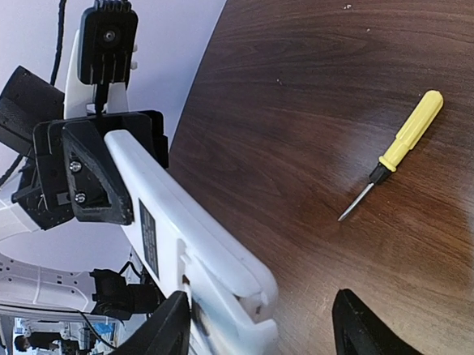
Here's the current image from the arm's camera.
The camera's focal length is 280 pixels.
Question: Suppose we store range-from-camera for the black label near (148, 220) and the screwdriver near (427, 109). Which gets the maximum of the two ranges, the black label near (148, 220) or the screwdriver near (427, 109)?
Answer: the screwdriver

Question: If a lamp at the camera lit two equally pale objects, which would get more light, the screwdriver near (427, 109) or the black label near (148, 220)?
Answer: the black label

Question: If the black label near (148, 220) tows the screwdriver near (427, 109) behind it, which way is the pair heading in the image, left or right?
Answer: left

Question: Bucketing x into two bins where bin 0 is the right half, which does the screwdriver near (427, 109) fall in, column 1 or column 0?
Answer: column 0

